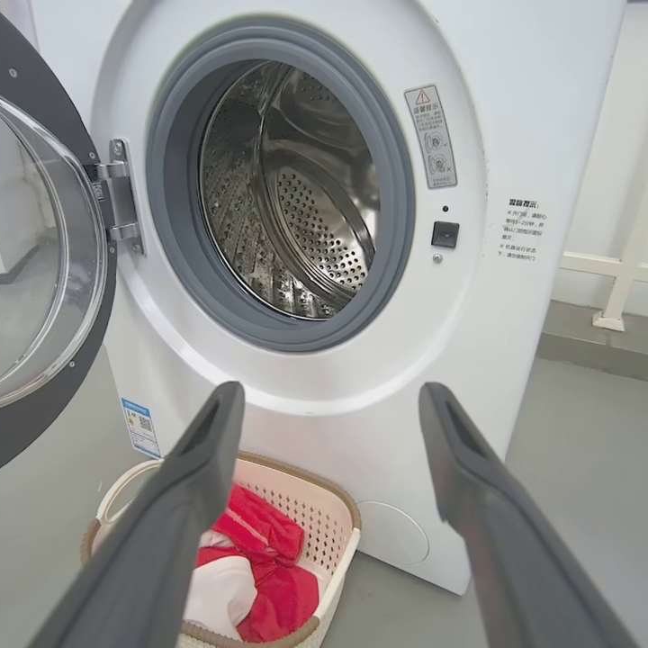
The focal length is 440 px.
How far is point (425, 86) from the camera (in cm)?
35.9
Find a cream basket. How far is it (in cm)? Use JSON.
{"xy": [311, 500], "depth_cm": 59.6}
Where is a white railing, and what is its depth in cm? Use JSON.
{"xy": [627, 268], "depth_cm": 108.7}
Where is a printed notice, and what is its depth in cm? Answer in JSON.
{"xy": [427, 113], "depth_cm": 36.7}
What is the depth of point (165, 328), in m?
0.628
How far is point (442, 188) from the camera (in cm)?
38.6
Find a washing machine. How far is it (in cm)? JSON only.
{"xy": [336, 138], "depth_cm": 76.5}
